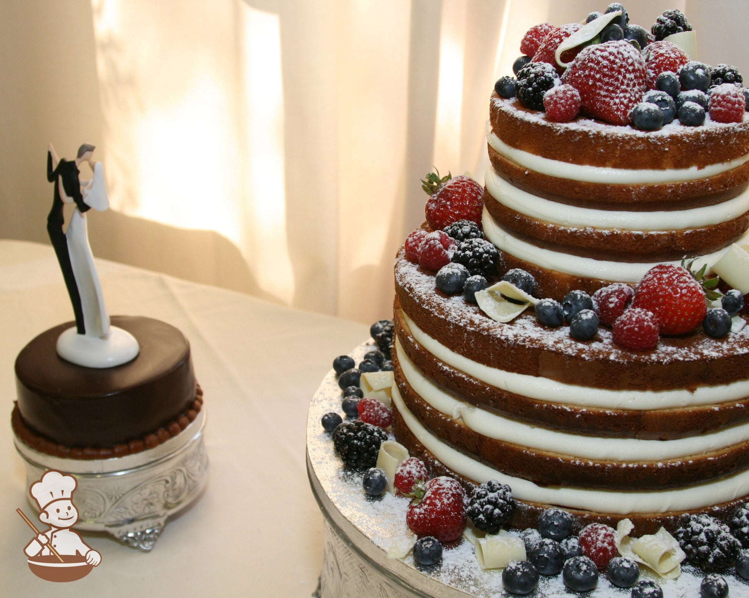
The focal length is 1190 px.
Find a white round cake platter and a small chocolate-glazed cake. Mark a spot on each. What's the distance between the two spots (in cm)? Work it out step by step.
White round cake platter: pixel (132, 485), depth ≈ 89.2 cm
Small chocolate-glazed cake: pixel (106, 395), depth ≈ 86.5 cm
Offset in the image plane ≈ 7.1 cm
Depth offset = 89.2 - 86.5 = 2.7 cm
Distance = √(offset in the image plane² + depth offset²) = √(7.1² + 2.7²) = 7.6 cm
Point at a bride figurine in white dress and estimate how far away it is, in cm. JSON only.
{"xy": [82, 265], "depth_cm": 89.7}
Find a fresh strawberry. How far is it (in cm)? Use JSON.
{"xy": [608, 80], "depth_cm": 70.4}
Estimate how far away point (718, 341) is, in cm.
69.4
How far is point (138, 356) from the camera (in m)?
0.92
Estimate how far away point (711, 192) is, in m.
0.71
